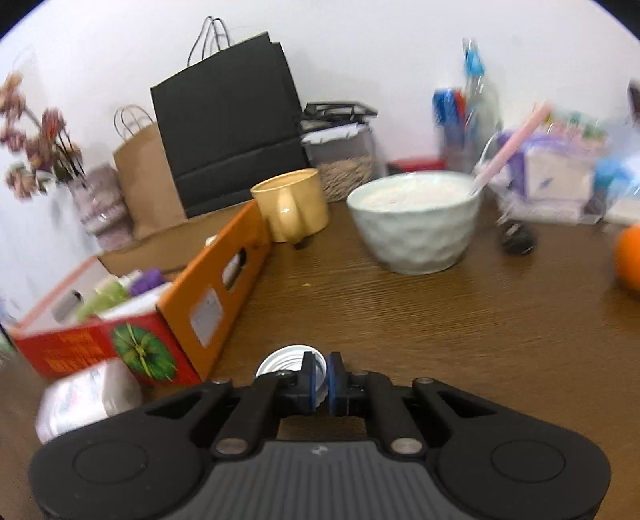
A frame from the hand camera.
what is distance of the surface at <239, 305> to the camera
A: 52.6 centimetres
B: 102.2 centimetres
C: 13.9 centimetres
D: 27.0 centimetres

D

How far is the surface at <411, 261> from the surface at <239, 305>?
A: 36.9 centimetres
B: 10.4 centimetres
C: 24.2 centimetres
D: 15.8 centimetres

D

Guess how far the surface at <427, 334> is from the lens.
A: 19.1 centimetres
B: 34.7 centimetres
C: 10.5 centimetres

A

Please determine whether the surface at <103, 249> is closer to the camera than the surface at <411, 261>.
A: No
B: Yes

A

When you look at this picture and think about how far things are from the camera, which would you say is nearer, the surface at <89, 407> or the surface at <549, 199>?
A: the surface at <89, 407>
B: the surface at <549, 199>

A

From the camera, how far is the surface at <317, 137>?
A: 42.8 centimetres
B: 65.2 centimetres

A

